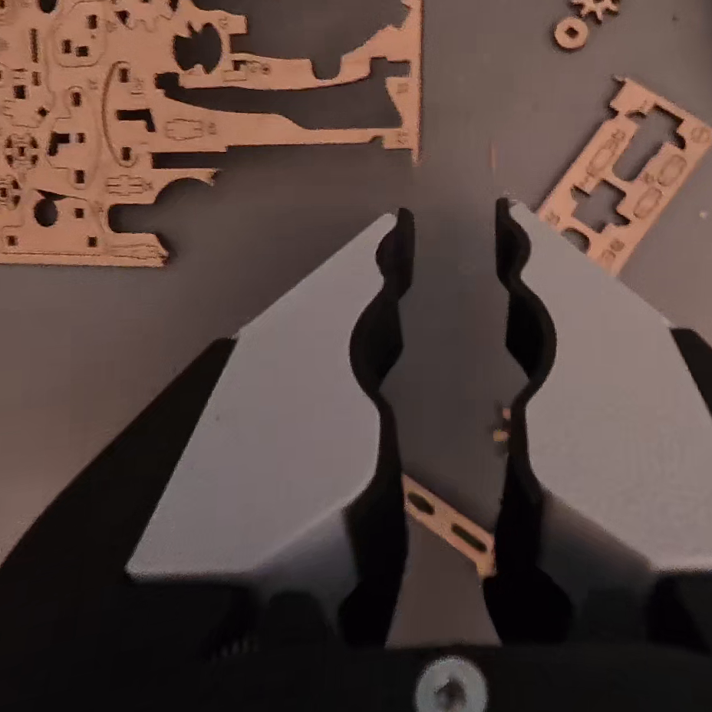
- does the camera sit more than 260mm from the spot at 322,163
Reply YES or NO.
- NO
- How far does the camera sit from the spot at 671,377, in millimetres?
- 82mm
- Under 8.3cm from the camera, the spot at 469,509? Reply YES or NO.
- NO
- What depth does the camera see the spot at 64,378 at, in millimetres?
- 214mm
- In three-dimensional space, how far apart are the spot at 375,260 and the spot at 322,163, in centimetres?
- 9cm
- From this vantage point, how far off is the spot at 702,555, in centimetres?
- 6cm
